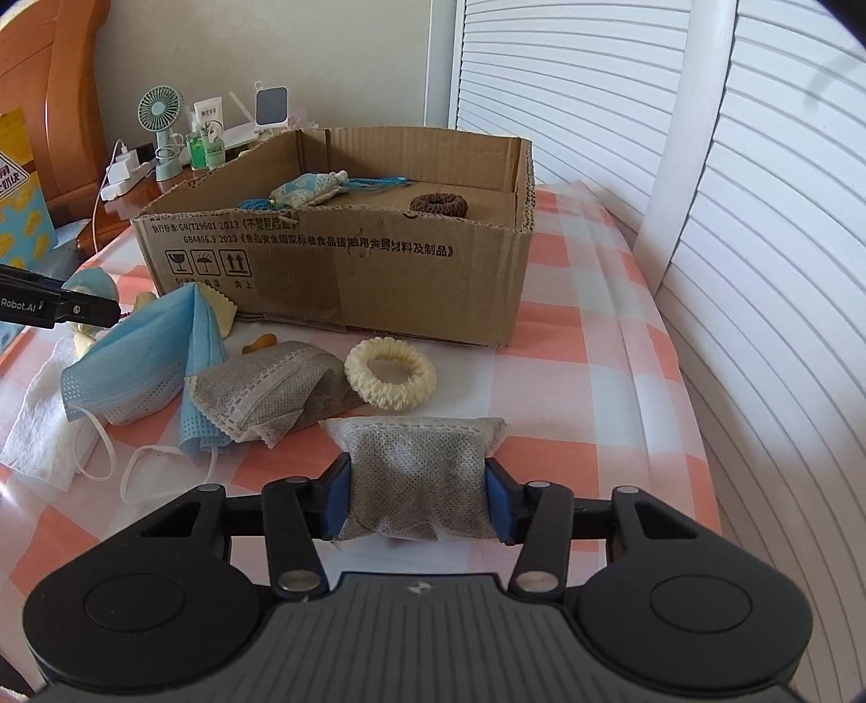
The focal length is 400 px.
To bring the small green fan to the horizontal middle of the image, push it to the right.
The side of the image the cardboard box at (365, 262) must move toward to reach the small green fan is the left.
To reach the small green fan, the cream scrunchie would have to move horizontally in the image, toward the left.
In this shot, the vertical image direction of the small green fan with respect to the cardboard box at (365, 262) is up.
